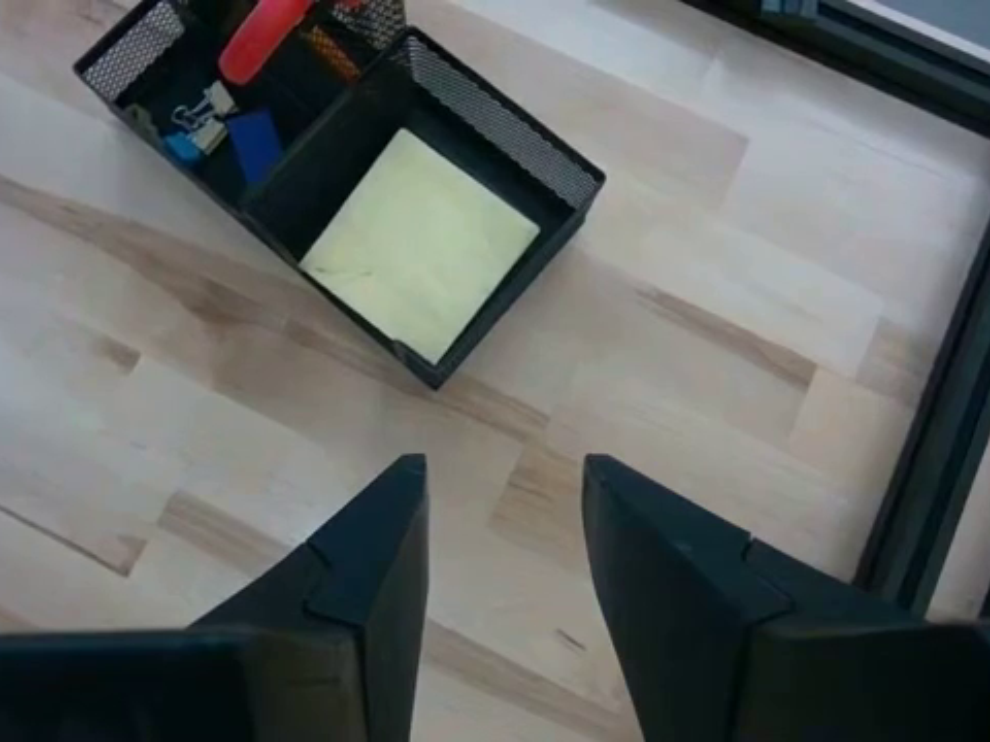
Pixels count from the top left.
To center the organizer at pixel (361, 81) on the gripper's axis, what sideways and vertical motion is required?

Left: 5.0 centimetres, up: 6.9 centimetres

